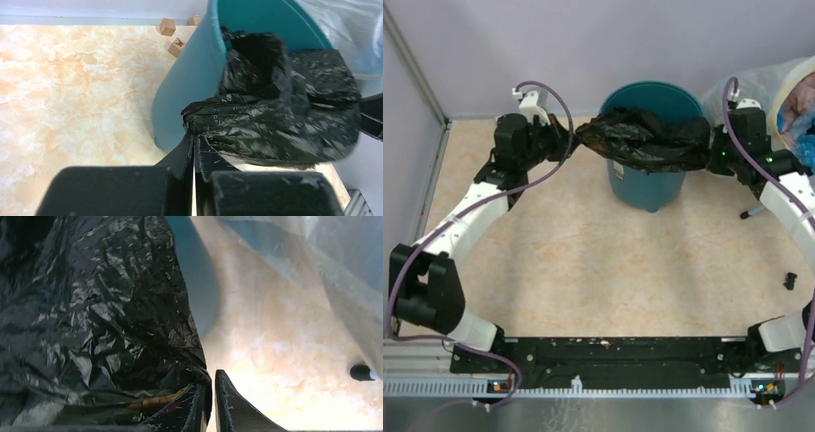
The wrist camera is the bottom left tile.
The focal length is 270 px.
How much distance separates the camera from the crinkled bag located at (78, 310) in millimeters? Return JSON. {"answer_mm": 128}
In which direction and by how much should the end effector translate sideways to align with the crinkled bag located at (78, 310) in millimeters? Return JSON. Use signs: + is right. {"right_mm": -63}
